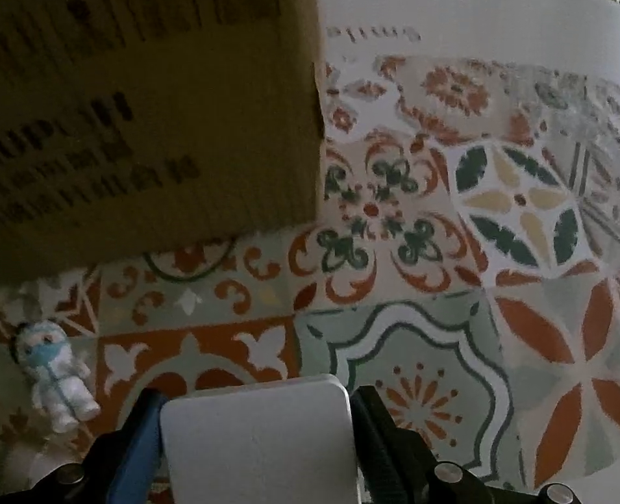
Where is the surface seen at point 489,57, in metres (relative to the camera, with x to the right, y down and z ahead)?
(0.153, -0.163, 0.283)

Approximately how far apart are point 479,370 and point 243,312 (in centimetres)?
10.7

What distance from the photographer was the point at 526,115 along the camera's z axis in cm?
24.5

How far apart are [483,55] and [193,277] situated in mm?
287

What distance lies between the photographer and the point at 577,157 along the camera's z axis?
228 mm

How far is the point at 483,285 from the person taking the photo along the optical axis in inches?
7.03

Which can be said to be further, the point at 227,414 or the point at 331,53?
the point at 331,53

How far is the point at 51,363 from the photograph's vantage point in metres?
0.14

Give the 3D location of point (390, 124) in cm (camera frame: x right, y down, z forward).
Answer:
(5.0, -7.8, 23.2)

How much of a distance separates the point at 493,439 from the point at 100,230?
7.52 inches

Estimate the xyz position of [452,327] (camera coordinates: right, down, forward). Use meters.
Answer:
(0.064, 0.032, 0.168)

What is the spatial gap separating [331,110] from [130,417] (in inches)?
8.18

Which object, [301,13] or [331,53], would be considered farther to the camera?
[331,53]

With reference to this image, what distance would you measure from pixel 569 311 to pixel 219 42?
192 mm

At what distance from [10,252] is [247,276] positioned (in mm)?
117

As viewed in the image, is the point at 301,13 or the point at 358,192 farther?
the point at 358,192

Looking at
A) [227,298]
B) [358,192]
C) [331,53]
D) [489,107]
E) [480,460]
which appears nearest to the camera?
[480,460]

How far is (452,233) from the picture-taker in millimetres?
193

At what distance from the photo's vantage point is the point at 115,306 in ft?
0.57

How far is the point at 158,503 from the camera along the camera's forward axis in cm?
12.8

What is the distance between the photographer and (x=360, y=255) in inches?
7.31

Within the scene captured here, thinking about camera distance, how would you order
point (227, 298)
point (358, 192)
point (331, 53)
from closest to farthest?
1. point (227, 298)
2. point (358, 192)
3. point (331, 53)

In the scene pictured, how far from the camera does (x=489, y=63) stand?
0.28 metres
